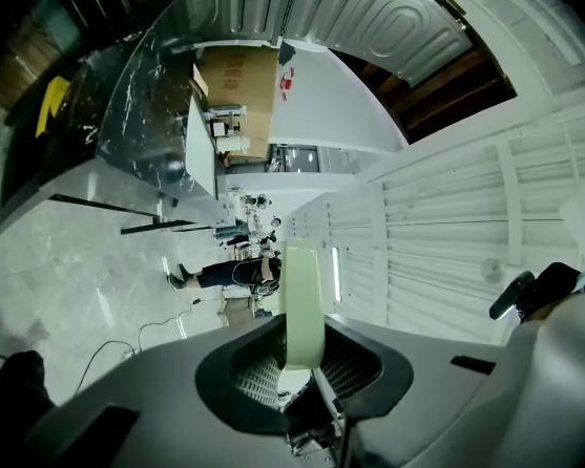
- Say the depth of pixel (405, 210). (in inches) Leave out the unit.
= 74.6
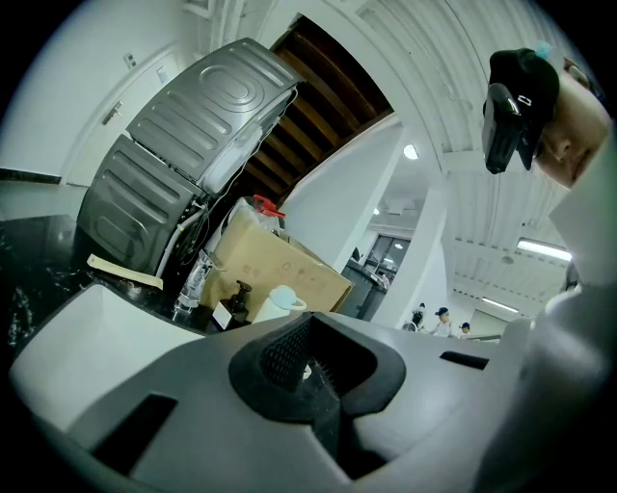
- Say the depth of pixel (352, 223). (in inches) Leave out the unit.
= 38.2
